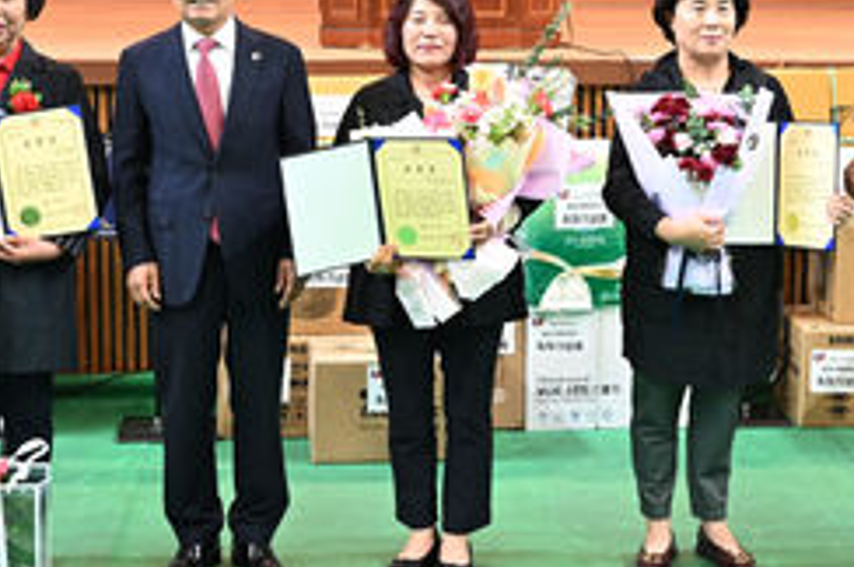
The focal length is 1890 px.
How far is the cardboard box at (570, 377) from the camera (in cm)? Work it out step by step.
Edges: (576, 313), (576, 431)
Actual span: about 31.7 cm
Span in pixels = 431 - 313 = 118 px
Distance from the camera = focal length * actual span / span in pixels = 1890 * 31.7 / 118 = 507.7 cm
